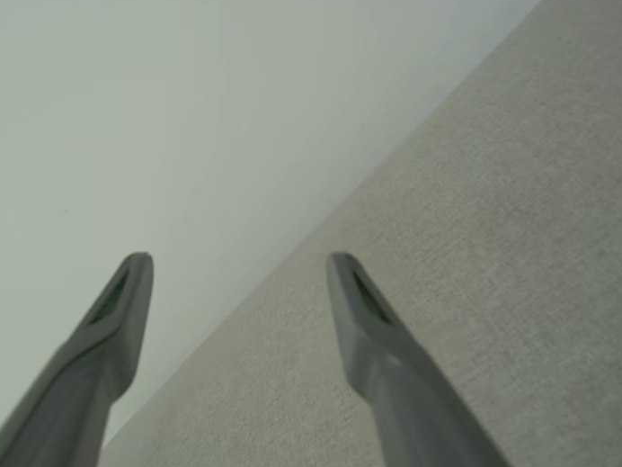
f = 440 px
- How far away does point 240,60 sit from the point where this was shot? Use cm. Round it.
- 57 centimeters
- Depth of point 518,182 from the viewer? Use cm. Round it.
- 29 centimeters
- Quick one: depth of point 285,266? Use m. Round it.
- 0.50 meters
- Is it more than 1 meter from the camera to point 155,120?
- nope
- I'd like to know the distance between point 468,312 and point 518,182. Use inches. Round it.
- 4 inches
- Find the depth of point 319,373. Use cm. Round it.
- 33 centimeters
